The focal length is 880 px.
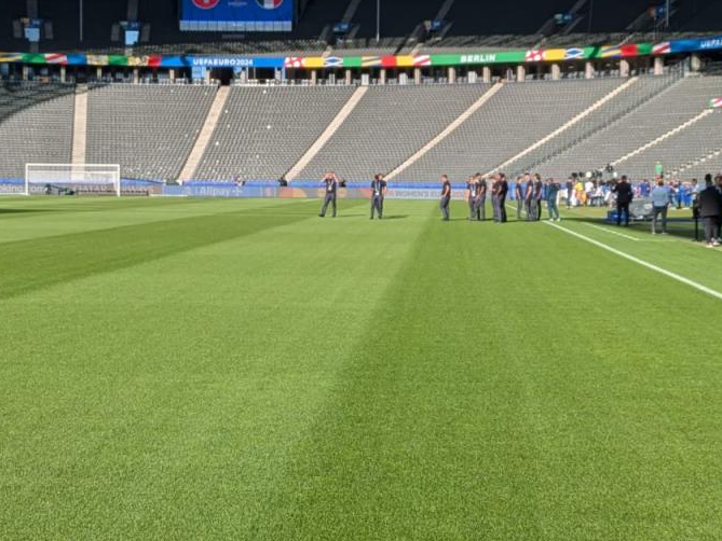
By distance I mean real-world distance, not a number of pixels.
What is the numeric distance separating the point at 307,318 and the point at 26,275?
5.30 metres

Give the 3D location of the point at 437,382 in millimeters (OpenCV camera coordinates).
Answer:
(549, 798, 6288)

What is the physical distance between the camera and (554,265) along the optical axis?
585 inches

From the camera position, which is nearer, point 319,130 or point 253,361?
point 253,361

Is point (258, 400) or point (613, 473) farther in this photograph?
point (258, 400)

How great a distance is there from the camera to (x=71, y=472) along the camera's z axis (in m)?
4.37

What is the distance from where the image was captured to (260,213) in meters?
31.9

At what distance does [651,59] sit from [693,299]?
5915 centimetres

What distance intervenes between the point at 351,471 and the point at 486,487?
2.21ft

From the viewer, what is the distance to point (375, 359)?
7.08 m

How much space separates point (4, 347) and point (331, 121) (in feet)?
202

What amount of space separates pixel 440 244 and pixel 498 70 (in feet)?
179

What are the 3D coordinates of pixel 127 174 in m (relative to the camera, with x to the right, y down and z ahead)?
(-16.94, -7.04, 64.08)

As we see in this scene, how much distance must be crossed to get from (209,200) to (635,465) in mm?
43662

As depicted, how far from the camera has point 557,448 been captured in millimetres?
4746

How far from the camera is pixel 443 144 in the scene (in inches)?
2440

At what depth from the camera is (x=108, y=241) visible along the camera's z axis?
18.5 meters

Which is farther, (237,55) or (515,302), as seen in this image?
(237,55)

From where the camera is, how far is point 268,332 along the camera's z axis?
8301mm

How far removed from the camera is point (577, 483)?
13.8 ft

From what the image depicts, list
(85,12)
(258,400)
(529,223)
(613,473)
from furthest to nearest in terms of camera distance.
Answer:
(85,12) → (529,223) → (258,400) → (613,473)

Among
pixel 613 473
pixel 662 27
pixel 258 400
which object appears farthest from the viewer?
pixel 662 27

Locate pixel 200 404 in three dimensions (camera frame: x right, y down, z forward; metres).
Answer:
(-1.03, 0.86, 5.66)
